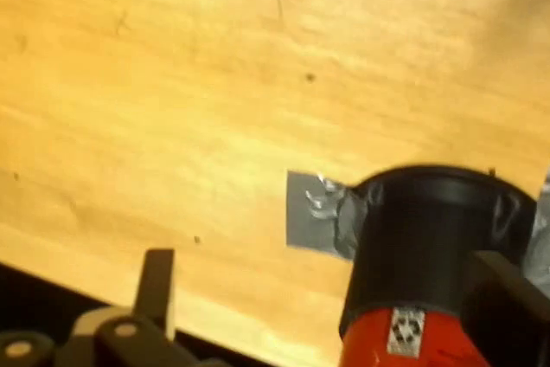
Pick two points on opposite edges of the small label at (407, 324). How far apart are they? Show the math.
Real span ≈ 2.1 cm
Edge pixels: (402, 354), (410, 308)
Span in the image = √((410 − 402)² + (354 − 308)²) = 47 px
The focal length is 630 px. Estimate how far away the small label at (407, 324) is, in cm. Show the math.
Depth = focal length × real span / span in the image = 630 × 2.1 / 47 = 28.1 cm
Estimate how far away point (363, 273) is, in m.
0.306
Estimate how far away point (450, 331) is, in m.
0.270
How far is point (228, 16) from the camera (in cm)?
27.7
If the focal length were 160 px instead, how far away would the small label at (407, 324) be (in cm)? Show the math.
Depth = focal length × real span / span in the image = 160 × 2.1 / 47 = 7.1 cm
